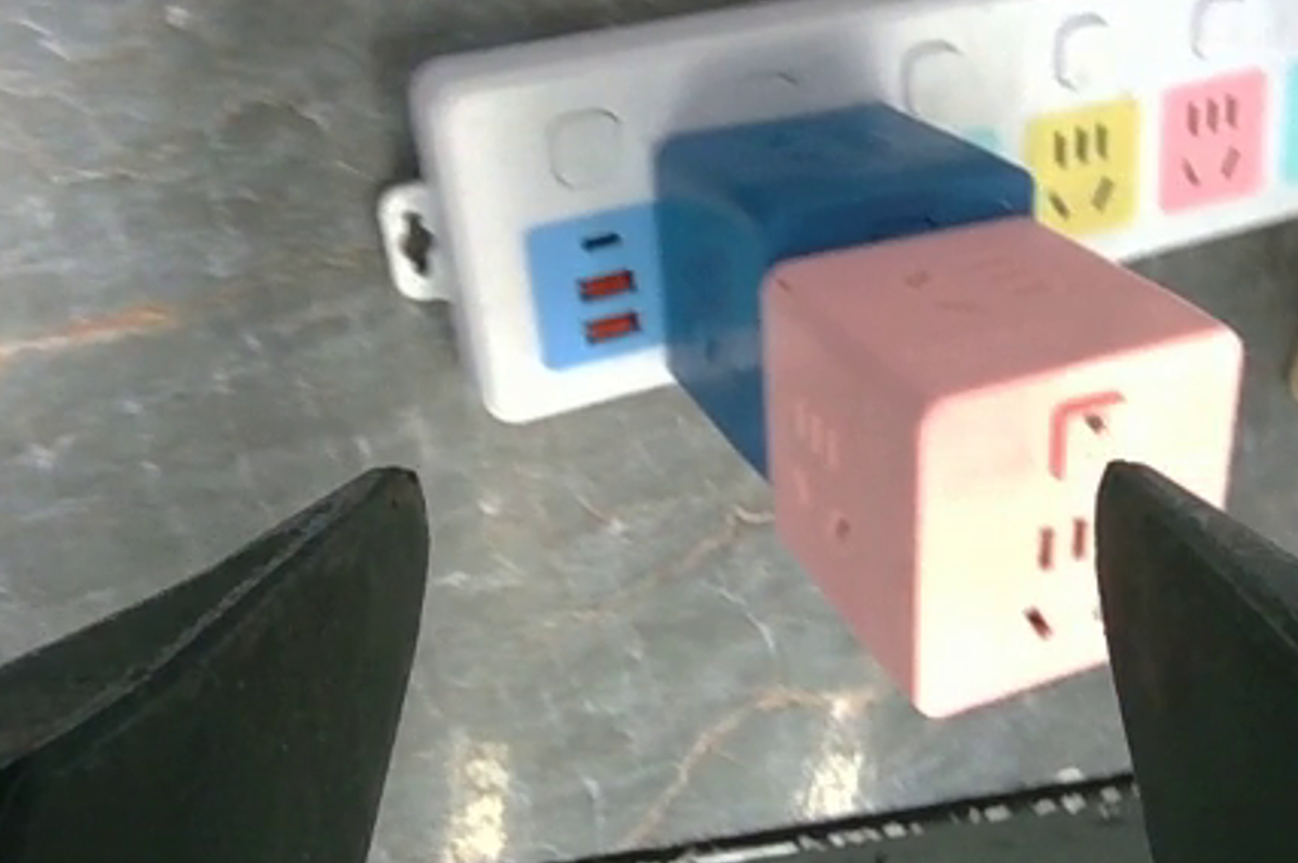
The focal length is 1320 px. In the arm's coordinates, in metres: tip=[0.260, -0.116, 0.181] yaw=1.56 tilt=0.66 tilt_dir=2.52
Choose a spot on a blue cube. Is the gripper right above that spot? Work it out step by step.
Blue cube: pixel (810, 183)
Going straight down, the gripper lands at: (475, 196)
Error right in the image ≈ 0.052 m
Error up in the image ≈ 0.009 m
Image right, in the arm's axes = (cos(yaw), sin(yaw)) = (cos(1.56), sin(1.56)) = (0.011, 1.000)
Image up, in the arm's axes = (-sin(yaw), cos(yaw)) = (-1.000, 0.011)
Move = error right × image right + error up × image up = 0.052 × (0.011, 1.000) + 0.009 × (-1.000, 0.011) = (-0.008, 0.052) m
Goal = tip + move = (0.260, -0.116) + (-0.008, 0.052) = (0.252, -0.064) m
Distance to move = √((-0.008)² + 0.052²) = 0.053 m
Lined up (within 0.02 m)? 0.053 ≥ 0.02, so no
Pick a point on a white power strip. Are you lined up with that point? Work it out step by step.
White power strip: pixel (1220, 77)
Going straight down, the gripper lands at: (475, 196)
Error right in the image ≈ 0.194 m
Error up in the image ≈ 0.010 m
Image right, in the arm's axes = (cos(yaw), sin(yaw)) = (cos(1.56), sin(1.56)) = (0.011, 1.000)
Image up, in the arm's axes = (-sin(yaw), cos(yaw)) = (-1.000, 0.011)
Move = error right × image right + error up × image up = 0.194 × (0.011, 1.000) + 0.010 × (-1.000, 0.011) = (-0.008, 0.194) m
Goal = tip + move = (0.260, -0.116) + (-0.008, 0.194) = (0.252, 0.078) m
Distance to move = √((-0.008)² + 0.194²) = 0.194 m
Lined up (within 0.02 m)? 0.194 ≥ 0.02, so no
